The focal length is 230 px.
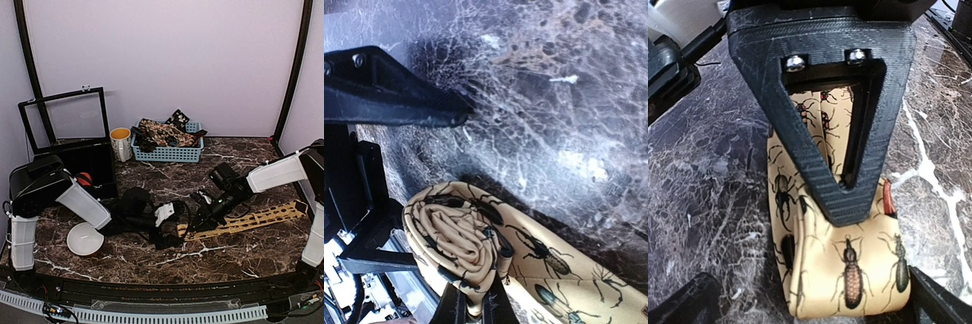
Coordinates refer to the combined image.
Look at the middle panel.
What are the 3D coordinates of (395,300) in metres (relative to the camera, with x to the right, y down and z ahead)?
(-0.385, 0.608, 0.830)

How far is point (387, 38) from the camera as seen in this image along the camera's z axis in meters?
0.12

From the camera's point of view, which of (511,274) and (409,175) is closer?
(511,274)

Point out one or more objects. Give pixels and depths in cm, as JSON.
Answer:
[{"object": "small coil", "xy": [458, 240], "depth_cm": 8.5}]

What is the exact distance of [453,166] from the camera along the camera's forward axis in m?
0.11

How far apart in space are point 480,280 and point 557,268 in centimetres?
2.7

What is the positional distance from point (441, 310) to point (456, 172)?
0.217 ft

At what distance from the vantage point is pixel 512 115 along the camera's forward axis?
75 millimetres

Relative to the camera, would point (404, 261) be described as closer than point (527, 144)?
No

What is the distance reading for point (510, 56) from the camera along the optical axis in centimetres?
6.7

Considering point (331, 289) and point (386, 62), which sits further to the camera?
point (331, 289)

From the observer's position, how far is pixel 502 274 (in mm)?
81

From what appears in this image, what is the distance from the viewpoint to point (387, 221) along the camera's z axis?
0.497ft

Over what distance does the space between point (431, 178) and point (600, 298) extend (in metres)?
0.11

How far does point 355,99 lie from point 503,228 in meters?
0.07

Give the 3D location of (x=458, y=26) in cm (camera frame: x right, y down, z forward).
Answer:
(-1.0, -5.2, 7.8)

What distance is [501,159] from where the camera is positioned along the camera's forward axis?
0.09 metres

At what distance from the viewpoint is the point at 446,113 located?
79mm
